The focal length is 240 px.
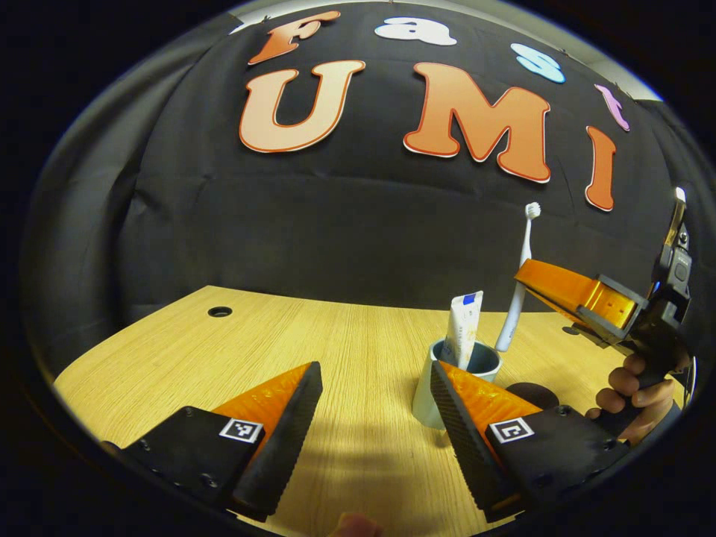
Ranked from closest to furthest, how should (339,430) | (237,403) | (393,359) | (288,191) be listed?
(237,403) < (339,430) < (393,359) < (288,191)

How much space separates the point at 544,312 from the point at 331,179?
30.54 inches

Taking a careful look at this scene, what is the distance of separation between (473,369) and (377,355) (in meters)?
0.18

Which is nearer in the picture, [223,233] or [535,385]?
[535,385]

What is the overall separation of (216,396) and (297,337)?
211 millimetres

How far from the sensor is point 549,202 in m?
0.44

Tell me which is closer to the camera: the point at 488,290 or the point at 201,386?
the point at 201,386

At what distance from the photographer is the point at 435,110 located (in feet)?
1.33

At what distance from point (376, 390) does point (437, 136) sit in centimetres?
56.8

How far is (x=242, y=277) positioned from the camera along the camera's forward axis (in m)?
0.62

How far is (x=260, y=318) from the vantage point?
1.565ft

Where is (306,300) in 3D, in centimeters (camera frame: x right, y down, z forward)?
(-13.4, 9.3, 60.4)

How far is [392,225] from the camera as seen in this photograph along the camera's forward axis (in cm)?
52.2

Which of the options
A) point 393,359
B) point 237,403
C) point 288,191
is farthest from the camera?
point 288,191

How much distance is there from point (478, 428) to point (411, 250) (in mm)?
494

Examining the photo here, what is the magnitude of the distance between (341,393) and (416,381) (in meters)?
0.12

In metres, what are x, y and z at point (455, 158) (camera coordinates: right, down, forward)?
(0.214, -0.284, 0.448)

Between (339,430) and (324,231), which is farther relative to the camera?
(324,231)

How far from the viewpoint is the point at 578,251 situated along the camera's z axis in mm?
471

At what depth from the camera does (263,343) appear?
1.248 feet

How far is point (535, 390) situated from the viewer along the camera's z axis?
241 mm

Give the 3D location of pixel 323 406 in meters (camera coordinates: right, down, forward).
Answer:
(-0.047, 0.193, 0.246)

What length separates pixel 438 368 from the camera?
130mm
